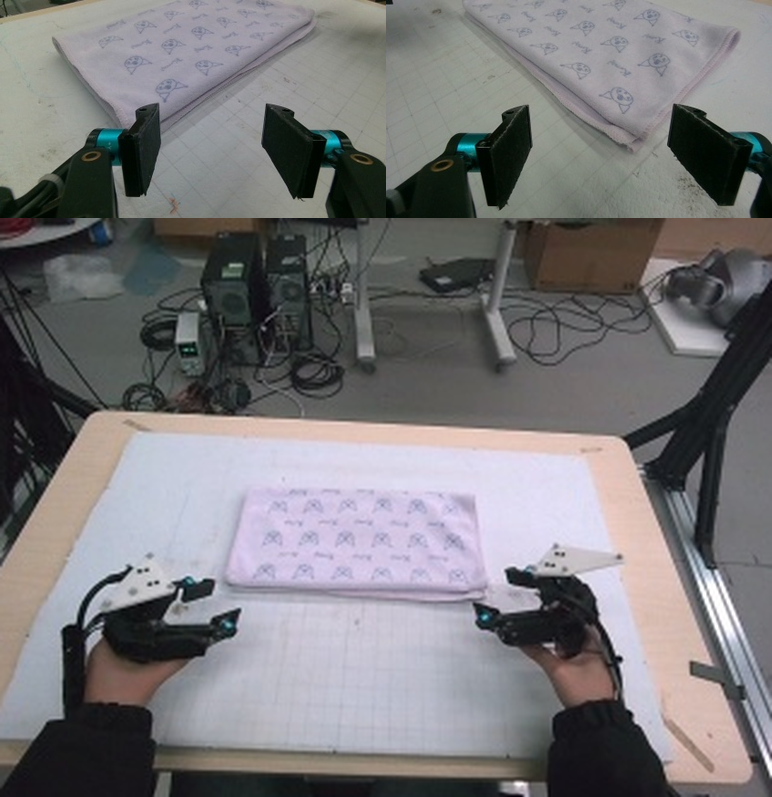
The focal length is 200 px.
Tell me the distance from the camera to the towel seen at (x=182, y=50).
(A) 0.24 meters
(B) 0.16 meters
A
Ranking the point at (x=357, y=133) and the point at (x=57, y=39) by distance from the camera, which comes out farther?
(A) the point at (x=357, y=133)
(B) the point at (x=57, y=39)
B
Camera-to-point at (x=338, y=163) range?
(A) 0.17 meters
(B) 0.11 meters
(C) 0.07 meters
C
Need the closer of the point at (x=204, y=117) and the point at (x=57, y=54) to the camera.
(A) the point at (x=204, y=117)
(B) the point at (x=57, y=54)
A
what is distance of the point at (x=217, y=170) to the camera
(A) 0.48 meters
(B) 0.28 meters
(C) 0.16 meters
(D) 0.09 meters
C
